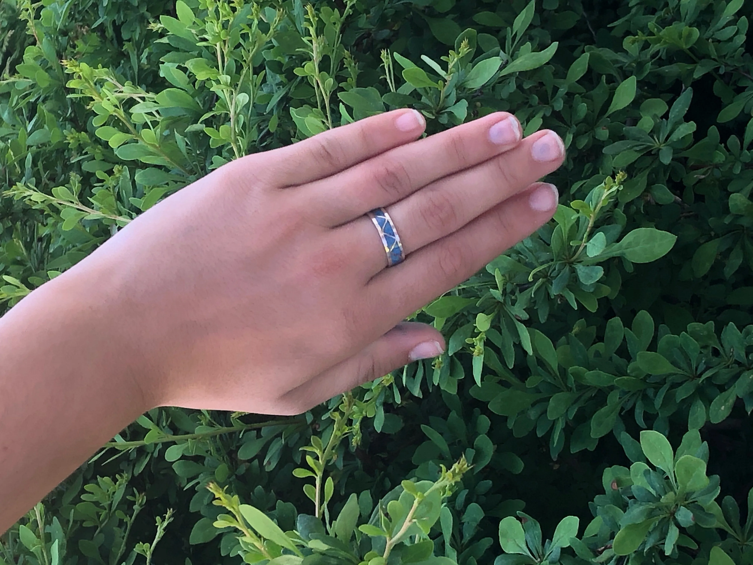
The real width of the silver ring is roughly 0.006 m.
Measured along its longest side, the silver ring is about 0.021 m.
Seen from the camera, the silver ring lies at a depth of 0.317 m.
